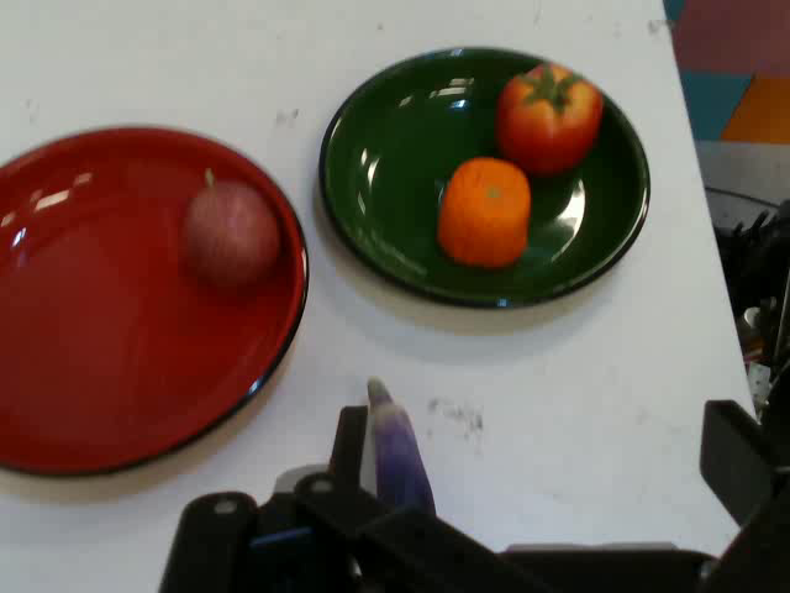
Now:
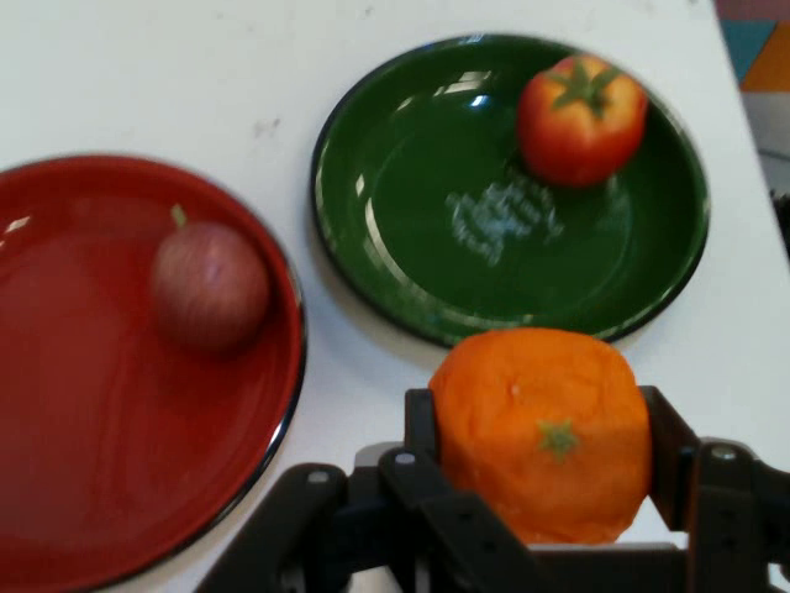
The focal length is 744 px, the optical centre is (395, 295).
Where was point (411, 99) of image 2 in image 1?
[410, 98]
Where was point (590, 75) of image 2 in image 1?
[556, 80]
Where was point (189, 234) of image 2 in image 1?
[216, 189]
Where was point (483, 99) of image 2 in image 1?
[468, 101]
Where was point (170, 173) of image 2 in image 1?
[205, 144]
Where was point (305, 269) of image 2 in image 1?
[311, 231]
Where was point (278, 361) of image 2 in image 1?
[283, 298]
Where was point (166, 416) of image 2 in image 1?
[188, 339]
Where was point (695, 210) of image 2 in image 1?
[638, 196]
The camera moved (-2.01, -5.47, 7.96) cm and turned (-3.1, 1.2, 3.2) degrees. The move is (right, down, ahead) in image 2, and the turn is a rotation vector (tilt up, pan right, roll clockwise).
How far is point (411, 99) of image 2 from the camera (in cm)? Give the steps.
In image 1: (410, 98)
Lens distortion: small
Without the rotation = (410, 98) rotated by (3.1, -1.2, -3.2) degrees = (382, 54)
Disparity in y = 54 − 99 = -45 px
Pixels from centre = 54 − 295 = -241 px
Depth = (focal length × move down − pixels from centre × move ahead) ÷ disparity = (744 × (-5.47) − (-241) × 7.96) ÷ (-45) = (-4069.68 − (-1918.36)) ÷ (-45) = -2151.32 ÷ (-45) = 47.8 cm
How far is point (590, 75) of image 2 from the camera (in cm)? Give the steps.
In image 1: (556, 80)
Lens distortion: small
Without the rotation = (556, 80) rotated by (3.1, -1.2, -3.2) degrees = (529, 28)
Disparity in x = 529 − 590 = -61 px
Pixels from centre = 529 − 395 = 134 px
Depth = (focal length × move right − pixels from centre × move ahead) ÷ disparity = (744 × (-2.01) − 134 × 7.96) ÷ (-61) = (-1495.44 − 1066.64) ÷ (-61) = -2562.08 ÷ (-61) = 42.0 cm
